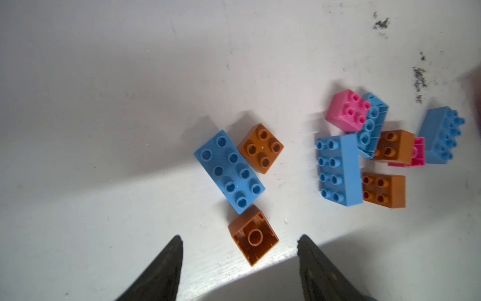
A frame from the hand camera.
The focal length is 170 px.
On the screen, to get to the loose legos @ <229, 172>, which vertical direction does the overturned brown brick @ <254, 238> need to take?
Up.
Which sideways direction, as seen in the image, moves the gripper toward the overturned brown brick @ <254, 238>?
Right.
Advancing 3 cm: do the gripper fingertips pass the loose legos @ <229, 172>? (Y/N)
N.
